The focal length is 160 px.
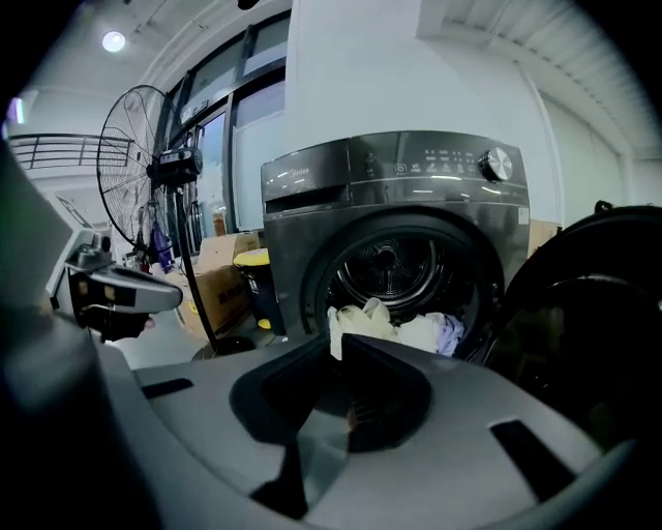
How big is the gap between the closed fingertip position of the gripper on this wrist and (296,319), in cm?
30.0

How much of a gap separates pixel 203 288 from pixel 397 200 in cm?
112.5

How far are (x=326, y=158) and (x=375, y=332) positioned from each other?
389 millimetres

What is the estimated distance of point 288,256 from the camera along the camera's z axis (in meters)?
0.332

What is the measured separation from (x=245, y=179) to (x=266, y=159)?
1.107ft

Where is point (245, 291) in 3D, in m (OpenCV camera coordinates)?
(-0.733, 0.259, 1.185)

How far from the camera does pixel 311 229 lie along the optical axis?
0.299 metres

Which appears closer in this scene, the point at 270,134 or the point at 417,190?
the point at 417,190

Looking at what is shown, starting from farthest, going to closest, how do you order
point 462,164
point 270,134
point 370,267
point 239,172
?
point 239,172, point 270,134, point 370,267, point 462,164

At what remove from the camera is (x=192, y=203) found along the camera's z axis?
1.696 meters

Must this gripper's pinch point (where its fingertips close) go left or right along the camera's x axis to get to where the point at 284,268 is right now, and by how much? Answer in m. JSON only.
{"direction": "left", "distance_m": 0.104}

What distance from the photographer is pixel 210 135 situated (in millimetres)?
1475

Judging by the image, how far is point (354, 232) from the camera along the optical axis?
284 millimetres

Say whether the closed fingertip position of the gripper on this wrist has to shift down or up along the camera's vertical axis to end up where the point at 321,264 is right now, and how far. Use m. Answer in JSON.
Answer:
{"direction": "up", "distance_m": 0.044}

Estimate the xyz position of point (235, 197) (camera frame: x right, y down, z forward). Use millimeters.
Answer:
(-1155, -734, 1585)

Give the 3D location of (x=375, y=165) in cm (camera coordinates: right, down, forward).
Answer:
(7.1, -16.2, 24.0)

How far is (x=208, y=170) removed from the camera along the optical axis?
158.1cm

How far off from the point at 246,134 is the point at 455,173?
213.9 centimetres

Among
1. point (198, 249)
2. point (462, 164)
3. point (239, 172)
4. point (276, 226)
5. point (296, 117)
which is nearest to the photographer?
point (462, 164)

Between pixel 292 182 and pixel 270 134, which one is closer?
pixel 292 182

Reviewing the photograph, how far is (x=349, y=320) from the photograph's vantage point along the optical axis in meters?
0.367

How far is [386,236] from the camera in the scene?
279 mm

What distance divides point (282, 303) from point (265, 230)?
183mm

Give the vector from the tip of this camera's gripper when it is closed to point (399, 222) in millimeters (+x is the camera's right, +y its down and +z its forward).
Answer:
(123, -121, 157)

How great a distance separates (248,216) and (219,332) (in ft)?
4.063

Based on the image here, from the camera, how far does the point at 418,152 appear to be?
217 millimetres

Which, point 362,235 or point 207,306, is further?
point 207,306
